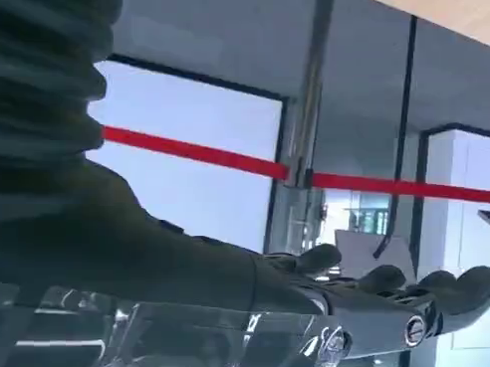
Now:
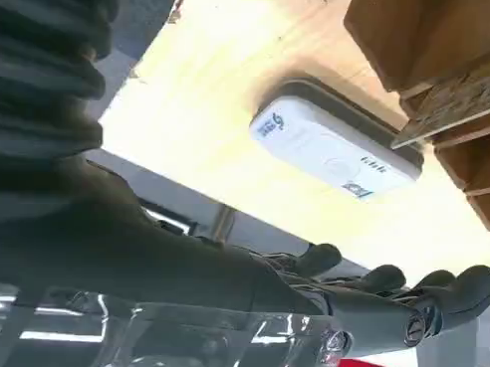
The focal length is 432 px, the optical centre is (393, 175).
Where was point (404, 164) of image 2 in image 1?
out of view
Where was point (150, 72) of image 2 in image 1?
out of view
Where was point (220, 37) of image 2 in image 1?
out of view
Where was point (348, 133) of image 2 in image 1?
out of view
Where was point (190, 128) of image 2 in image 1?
out of view
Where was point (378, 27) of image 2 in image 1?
out of view
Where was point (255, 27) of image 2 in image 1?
out of view
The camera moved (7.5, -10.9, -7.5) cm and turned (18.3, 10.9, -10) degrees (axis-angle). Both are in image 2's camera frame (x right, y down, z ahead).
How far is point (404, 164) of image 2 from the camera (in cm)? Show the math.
In image 1: out of view, so can't triangulate
Depth by eye ≈ 32.9 cm
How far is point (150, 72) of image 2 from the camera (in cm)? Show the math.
In image 1: out of view, so can't triangulate
Depth by eye ≈ 33.1 cm
